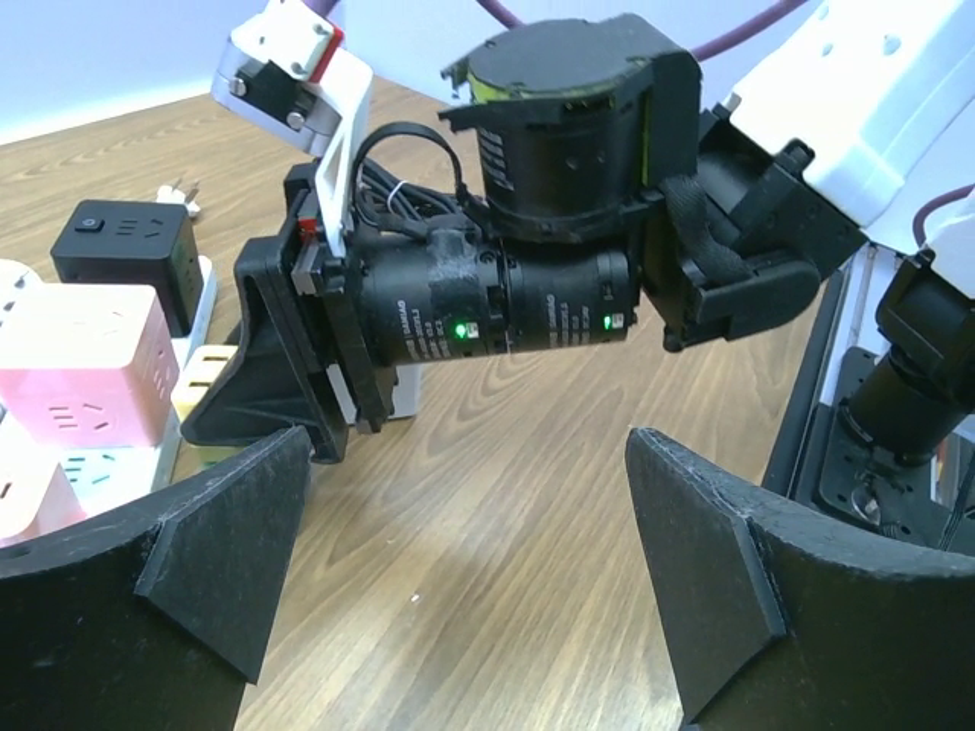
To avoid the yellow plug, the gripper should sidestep right.
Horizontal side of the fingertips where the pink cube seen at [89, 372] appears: left
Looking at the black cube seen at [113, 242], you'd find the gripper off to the right in this shot.
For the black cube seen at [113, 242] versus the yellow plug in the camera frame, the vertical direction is up.
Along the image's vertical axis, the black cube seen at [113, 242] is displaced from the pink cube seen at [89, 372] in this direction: up.
